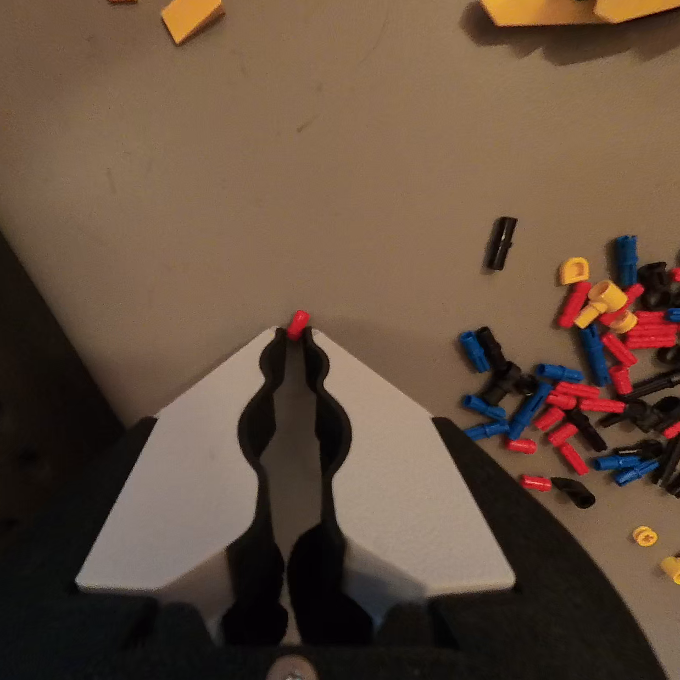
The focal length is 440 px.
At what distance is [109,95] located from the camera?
0.131 metres

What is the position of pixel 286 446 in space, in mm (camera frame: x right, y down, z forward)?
(-22, 43, 167)

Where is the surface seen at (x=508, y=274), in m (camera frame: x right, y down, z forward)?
(0.054, -0.020, 0.155)

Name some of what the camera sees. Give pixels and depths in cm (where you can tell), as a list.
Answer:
- small red pin (297, 324)
- grey table (286, 166): 14.0 cm

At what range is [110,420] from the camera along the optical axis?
15.0cm

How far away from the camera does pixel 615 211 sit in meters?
0.152

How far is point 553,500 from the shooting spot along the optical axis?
0.183m

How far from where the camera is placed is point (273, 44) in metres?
0.131

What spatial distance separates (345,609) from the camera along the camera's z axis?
18.2 cm

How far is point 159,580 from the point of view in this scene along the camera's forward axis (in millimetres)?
59

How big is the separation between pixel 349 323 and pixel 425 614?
0.352ft

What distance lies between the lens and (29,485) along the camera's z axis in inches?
5.63

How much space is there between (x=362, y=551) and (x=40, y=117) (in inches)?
5.90
